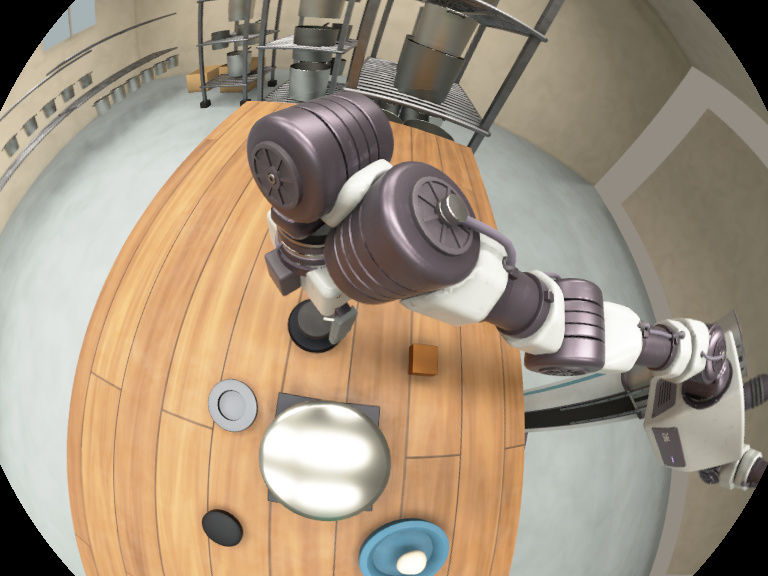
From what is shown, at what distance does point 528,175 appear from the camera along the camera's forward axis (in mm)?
2877

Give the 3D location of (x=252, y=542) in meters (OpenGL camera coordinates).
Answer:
(-0.217, -0.420, -0.226)

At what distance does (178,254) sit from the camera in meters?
0.421

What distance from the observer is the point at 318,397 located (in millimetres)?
386

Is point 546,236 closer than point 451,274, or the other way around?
point 451,274

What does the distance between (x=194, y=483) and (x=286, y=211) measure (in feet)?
1.516

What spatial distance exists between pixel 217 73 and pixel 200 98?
1.904ft

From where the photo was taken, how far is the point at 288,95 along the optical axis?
5.931ft

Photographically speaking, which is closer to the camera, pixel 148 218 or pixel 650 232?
pixel 148 218

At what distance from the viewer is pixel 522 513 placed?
963mm

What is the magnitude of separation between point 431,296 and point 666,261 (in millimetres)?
7529

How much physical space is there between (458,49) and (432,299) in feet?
4.161

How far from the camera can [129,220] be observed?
3.800 feet

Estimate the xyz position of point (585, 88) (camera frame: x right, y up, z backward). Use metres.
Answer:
(3.533, 3.498, -2.446)

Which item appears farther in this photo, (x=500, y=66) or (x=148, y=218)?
(x=500, y=66)

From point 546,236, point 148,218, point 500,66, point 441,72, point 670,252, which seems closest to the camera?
point 148,218

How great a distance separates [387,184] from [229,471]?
459 mm

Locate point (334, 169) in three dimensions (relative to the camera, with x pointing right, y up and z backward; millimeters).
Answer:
(-24, 58, -113)

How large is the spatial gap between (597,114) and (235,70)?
19.210ft

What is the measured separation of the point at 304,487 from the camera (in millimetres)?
239

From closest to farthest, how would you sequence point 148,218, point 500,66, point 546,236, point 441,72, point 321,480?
point 321,480 → point 148,218 → point 441,72 → point 546,236 → point 500,66

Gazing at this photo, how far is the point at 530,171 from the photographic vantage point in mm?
2985

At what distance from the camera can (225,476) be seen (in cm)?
27.5
